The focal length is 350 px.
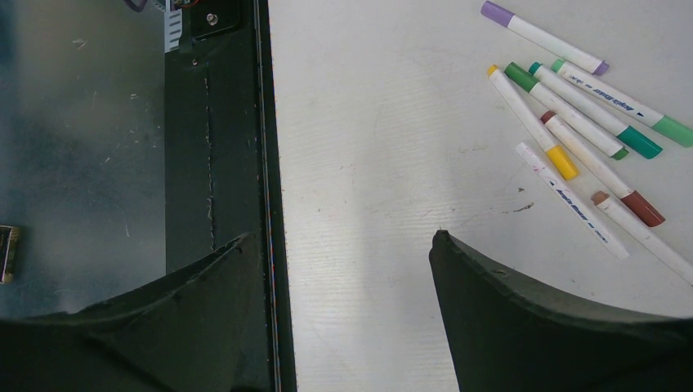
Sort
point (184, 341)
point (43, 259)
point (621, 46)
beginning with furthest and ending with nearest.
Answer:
point (43, 259), point (621, 46), point (184, 341)

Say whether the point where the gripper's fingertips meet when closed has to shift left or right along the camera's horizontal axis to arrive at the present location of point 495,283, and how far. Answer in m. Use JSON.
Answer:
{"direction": "right", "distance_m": 0.039}

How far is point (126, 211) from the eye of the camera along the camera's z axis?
0.444 meters

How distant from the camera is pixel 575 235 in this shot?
0.295m

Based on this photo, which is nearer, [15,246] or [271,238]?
[271,238]

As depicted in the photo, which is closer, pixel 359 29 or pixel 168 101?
pixel 359 29

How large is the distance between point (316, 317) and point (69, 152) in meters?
0.422

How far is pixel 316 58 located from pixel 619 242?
333 mm

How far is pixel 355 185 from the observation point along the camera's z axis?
14.10 inches

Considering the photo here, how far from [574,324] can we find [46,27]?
743 millimetres

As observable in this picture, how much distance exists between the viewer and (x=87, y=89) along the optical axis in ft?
1.611

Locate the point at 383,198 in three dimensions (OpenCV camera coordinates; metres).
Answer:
(0.036, 0.000, 0.348)

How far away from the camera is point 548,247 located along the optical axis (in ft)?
0.985

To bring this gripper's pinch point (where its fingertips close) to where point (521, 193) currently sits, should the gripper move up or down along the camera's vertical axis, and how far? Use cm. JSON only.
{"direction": "up", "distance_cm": 2.2}

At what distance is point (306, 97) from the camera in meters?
0.386

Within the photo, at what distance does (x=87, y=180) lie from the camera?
471 millimetres

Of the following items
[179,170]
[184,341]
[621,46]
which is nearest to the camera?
[184,341]

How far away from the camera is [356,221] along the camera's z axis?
0.354 m

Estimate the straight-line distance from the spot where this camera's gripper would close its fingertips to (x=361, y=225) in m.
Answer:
0.203

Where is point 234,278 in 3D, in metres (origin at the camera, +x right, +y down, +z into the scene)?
(-0.038, 0.027, 0.118)

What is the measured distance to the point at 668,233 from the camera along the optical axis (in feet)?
0.905

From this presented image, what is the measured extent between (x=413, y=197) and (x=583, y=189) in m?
0.142

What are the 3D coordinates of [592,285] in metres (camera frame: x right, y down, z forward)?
(0.202, 0.071, 0.287)

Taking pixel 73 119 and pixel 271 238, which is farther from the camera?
pixel 73 119

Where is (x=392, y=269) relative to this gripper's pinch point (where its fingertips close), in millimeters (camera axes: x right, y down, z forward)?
(45, 50, 188)

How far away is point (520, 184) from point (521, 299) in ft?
0.861

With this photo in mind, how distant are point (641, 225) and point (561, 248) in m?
0.059
